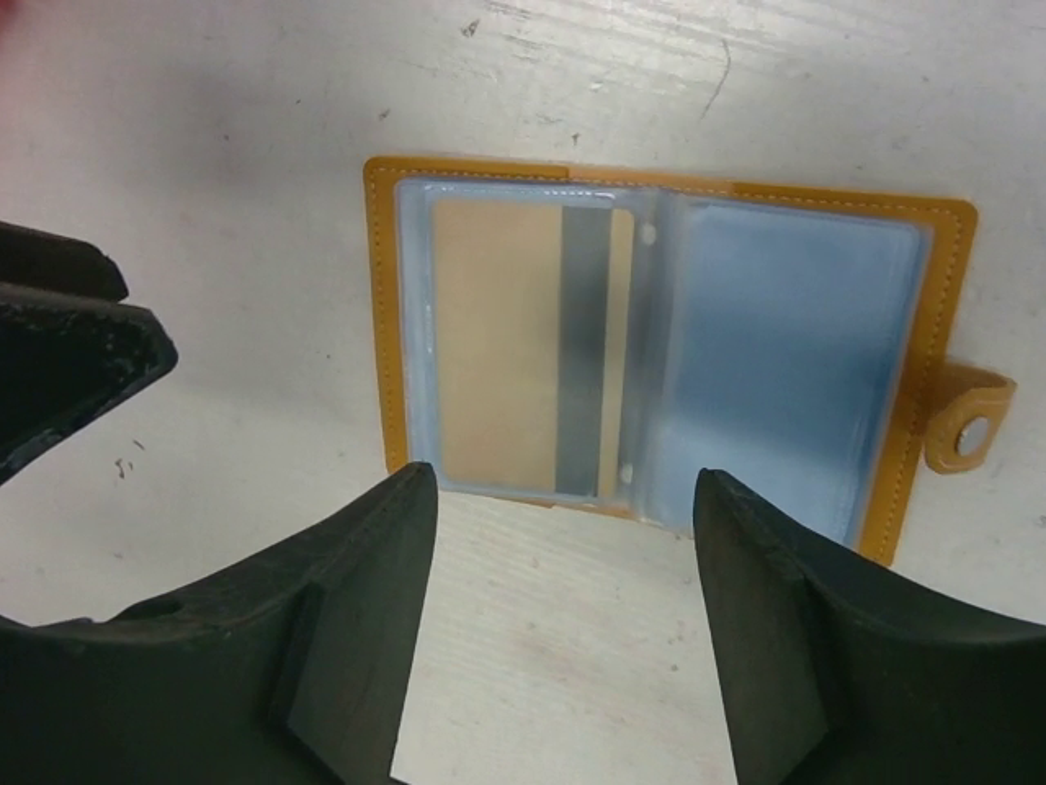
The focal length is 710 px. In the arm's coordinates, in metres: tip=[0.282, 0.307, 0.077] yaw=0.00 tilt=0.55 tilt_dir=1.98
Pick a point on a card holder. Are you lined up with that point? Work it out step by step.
Card holder: pixel (646, 327)
Where the gripper would land: (615, 378)
Error right in the picture ≈ 0.008 m
Error up in the picture ≈ 0.016 m
Picture right, in the arm's axes = (cos(yaw), sin(yaw)) = (cos(0.00), sin(0.00)) = (1.000, 0.000)
Picture up, in the arm's axes = (-sin(yaw), cos(yaw)) = (0.000, 1.000)
Move = error right · picture right + error up · picture up = 0.008 · (1.000, 0.000) + 0.016 · (0.000, 1.000) = (0.008, 0.016) m
New position = tip + move = (0.282, 0.307) + (0.008, 0.016) = (0.290, 0.323) m
Length of the move = √(0.008² + 0.016²) = 0.018 m
Lined up (within 0.02 m)? 0.018 < 0.02, so yes
